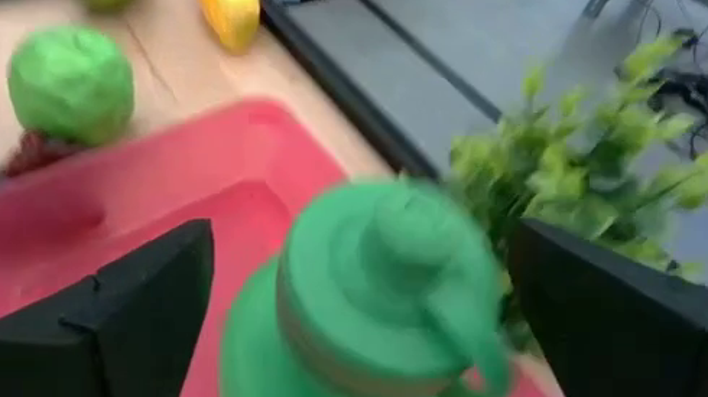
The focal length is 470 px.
Say whether the pink tray seen at (139, 205) is less than 51 cm from the pincer tips. Answer: Yep.
TCP to the smooth green plastic bottle seen at (377, 305), side/vertical/depth components? Answer: 0.1 cm to the right, 0.1 cm down and 2.3 cm back.
